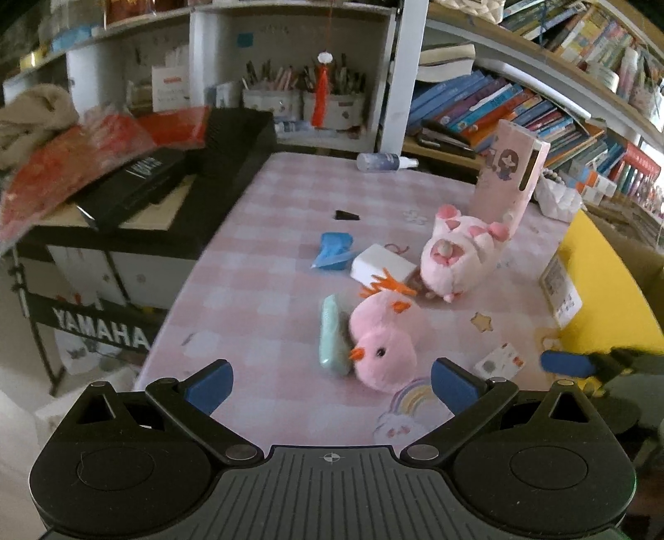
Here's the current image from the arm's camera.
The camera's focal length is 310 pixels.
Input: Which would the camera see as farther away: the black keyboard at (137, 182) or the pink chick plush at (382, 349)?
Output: The black keyboard.
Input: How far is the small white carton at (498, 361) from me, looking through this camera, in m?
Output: 0.243 metres.
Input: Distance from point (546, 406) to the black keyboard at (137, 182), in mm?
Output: 438 millimetres.
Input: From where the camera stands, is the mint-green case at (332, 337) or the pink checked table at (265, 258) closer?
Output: The mint-green case.
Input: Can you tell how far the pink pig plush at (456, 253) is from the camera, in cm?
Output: 27.4 centimetres.
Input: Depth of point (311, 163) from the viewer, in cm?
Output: 52.0 centimetres.
